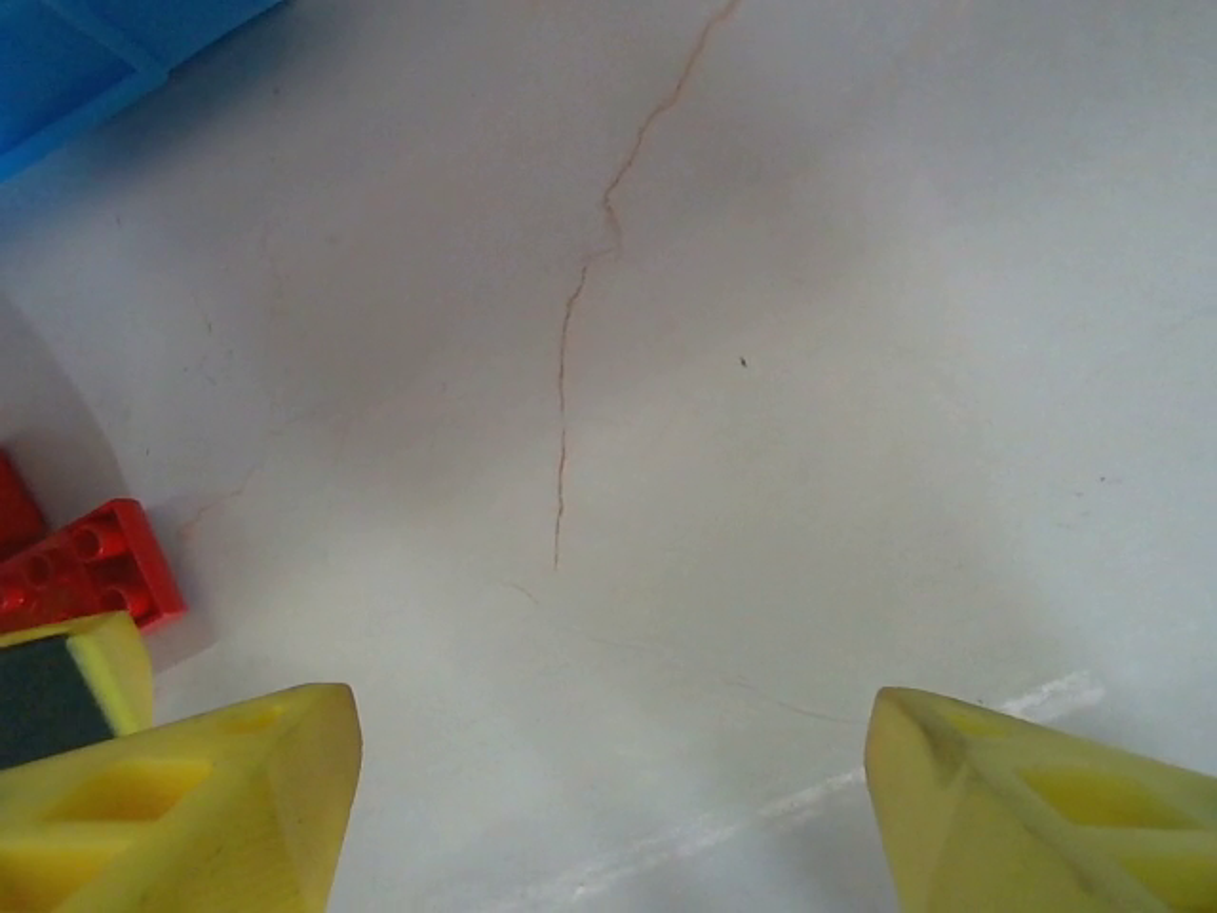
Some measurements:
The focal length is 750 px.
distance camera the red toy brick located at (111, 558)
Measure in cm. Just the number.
18
